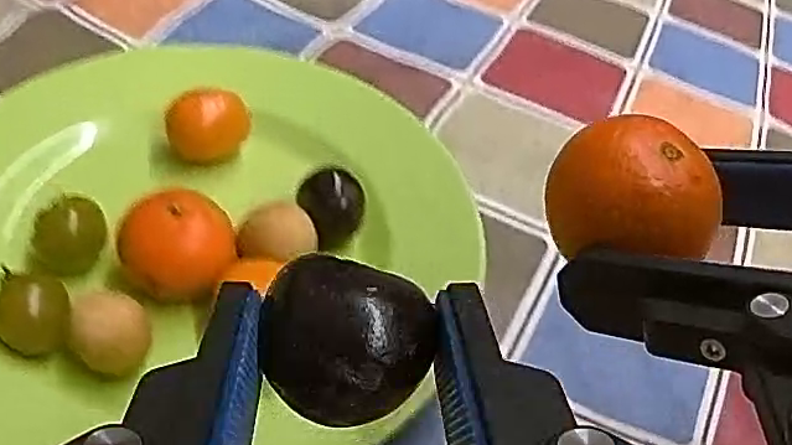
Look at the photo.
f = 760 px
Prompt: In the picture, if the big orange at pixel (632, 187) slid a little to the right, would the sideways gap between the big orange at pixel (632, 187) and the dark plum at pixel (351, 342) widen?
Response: yes

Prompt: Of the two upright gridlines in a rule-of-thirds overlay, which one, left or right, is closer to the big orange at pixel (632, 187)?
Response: right

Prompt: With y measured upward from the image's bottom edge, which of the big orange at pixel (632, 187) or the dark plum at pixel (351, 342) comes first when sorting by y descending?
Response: the big orange

